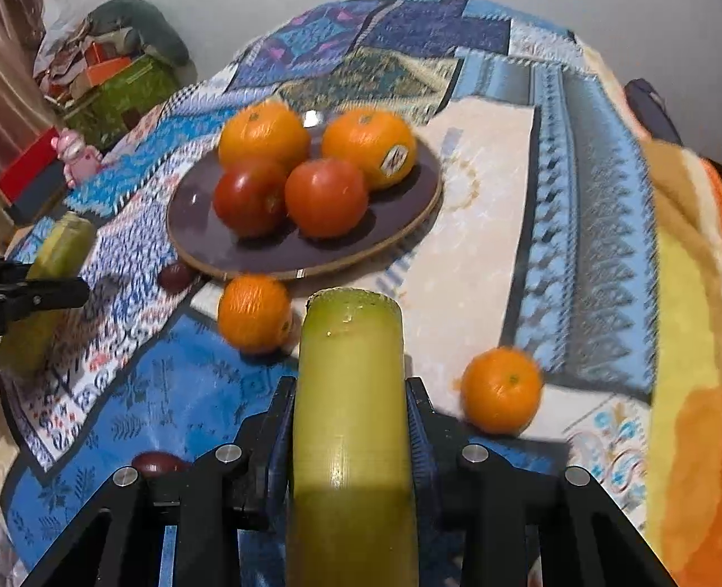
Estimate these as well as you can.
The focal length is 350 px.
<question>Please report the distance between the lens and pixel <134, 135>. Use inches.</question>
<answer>34.3</answer>
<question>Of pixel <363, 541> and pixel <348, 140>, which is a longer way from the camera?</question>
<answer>pixel <348, 140></answer>
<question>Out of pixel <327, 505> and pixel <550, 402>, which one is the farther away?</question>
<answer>pixel <550, 402></answer>
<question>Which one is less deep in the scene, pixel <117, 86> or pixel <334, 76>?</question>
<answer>pixel <334, 76></answer>
